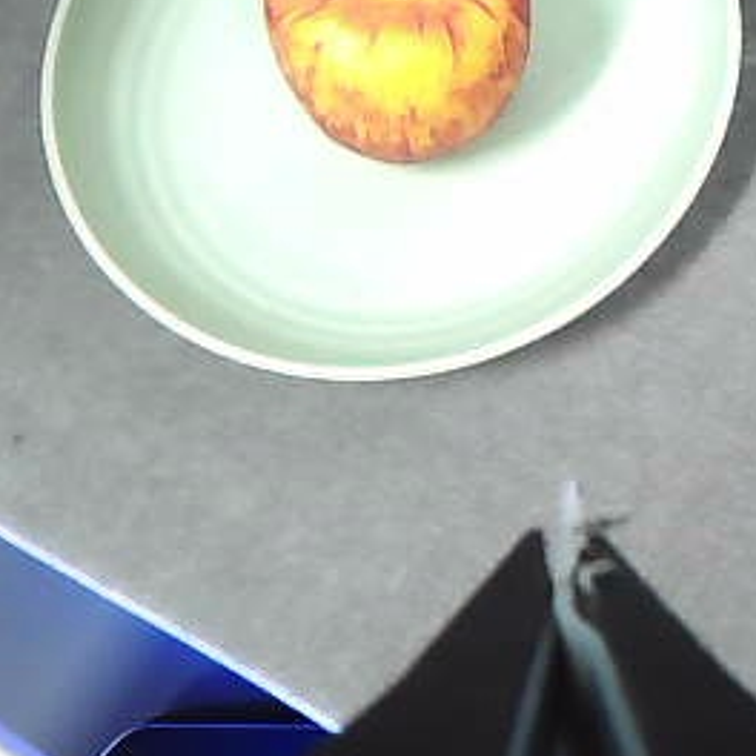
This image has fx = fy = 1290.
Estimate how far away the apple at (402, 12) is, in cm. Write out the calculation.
Real span ≈ 6.7 cm
Opposite edges: (264, 12), (528, 12)
Span in pixels = 528 - 264 = 264 px
Distance from the camera = focal length * real span / span in pixels = 1290 * 6.7 / 264 = 32.7 cm
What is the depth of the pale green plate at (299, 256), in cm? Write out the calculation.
Real span ≈ 19.7 cm
Opposite edges: (44, 68), (737, 68)
Span in pixels = 737 - 44 = 693 px
Distance from the camera = focal length * real span / span in pixels = 1290 * 19.7 / 693 = 36.7 cm
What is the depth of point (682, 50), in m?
0.375
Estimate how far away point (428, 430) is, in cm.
35.3
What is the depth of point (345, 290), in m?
0.364
